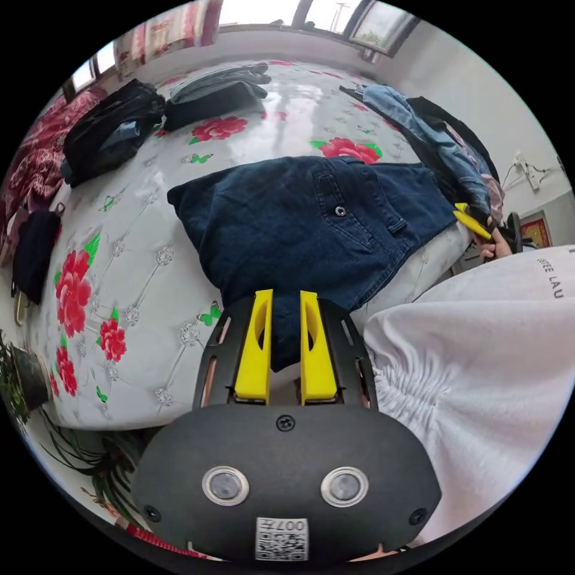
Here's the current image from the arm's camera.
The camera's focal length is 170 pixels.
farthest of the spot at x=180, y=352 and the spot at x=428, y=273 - The spot at x=428, y=273
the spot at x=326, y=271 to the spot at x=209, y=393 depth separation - 14.5 cm
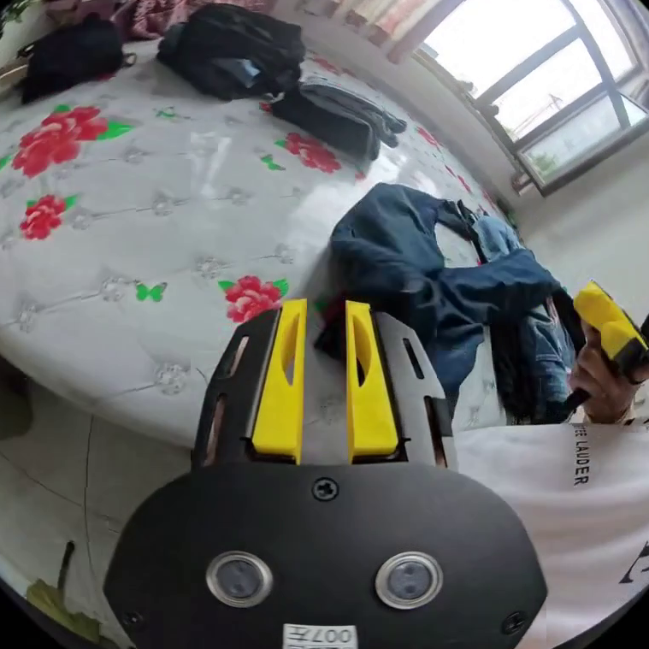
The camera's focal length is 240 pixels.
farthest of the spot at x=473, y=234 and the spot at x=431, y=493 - The spot at x=473, y=234
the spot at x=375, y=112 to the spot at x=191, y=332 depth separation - 18.6 cm
